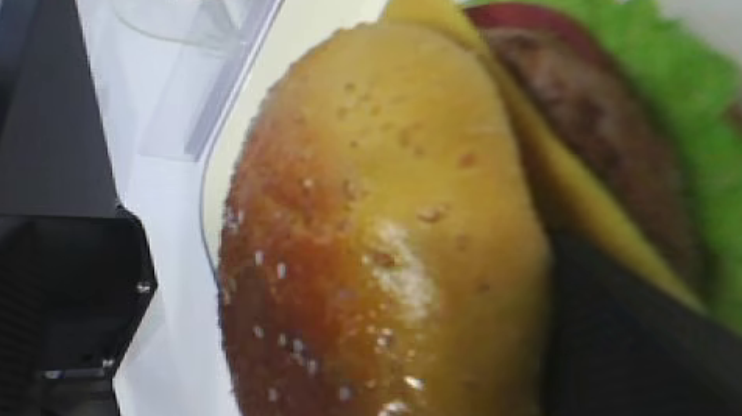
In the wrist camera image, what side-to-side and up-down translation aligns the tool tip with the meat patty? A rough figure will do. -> Right: 2 inches, up: 1 inch
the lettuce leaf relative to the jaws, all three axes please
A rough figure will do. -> Right: 3 inches, up: 1 inch, forward: 1 inch
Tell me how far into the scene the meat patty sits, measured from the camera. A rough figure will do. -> 5 inches
